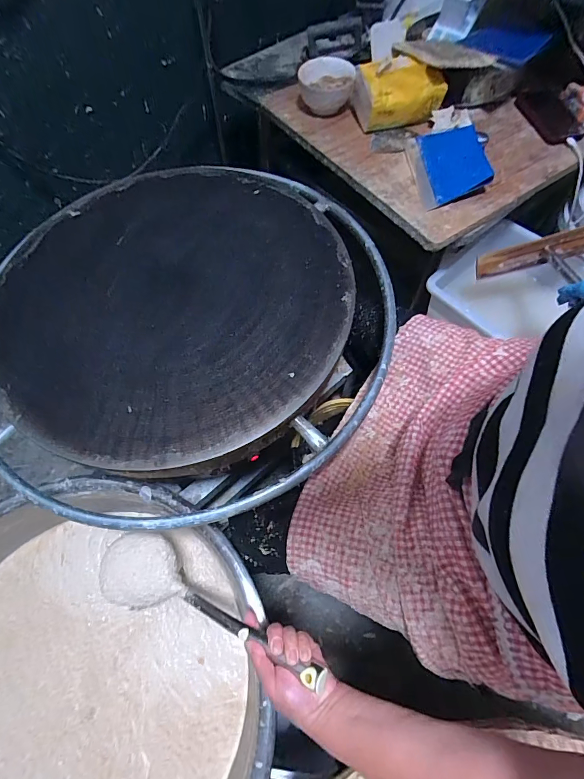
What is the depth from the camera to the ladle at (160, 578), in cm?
48.8
